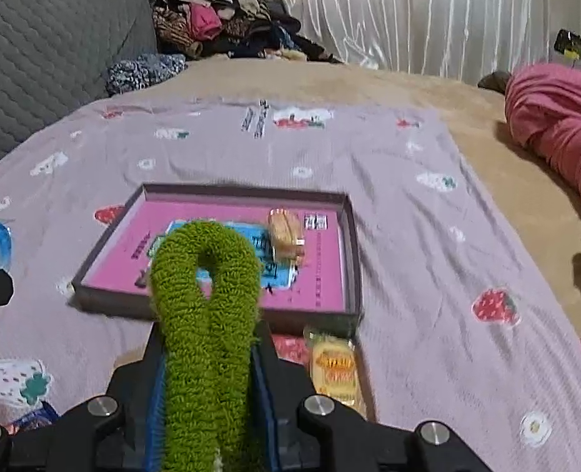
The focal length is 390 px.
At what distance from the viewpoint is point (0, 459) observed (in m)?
0.046

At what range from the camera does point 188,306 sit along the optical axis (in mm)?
102

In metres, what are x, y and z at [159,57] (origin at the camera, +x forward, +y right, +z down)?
(1.423, -0.522, -0.758)

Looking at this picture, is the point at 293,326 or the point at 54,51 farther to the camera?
the point at 54,51

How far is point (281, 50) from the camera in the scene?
1.877 m

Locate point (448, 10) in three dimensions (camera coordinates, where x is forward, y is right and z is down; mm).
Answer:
(2219, 1208, -1555)

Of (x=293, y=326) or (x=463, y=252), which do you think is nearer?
(x=293, y=326)

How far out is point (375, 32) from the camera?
228.8cm

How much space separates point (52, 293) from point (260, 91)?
0.928 m

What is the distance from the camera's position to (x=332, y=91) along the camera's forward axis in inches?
45.53

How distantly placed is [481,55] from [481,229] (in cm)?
258.1

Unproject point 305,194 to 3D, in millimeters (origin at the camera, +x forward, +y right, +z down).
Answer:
(543, 22, -58)

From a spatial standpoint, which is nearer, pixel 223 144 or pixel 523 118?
pixel 223 144

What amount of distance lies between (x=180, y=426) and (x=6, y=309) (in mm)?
389

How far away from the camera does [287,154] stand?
68.4 cm

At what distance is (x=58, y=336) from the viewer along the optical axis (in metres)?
0.331

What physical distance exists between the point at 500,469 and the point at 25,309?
497 millimetres

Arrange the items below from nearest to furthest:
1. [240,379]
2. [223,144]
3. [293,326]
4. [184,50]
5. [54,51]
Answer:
[240,379]
[293,326]
[223,144]
[54,51]
[184,50]

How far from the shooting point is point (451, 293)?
1.370 feet

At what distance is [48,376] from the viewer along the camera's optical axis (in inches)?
11.24

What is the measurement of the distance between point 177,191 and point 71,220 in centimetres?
16.8

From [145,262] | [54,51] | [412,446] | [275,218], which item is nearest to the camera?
[412,446]

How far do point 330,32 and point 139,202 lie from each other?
2.211 metres
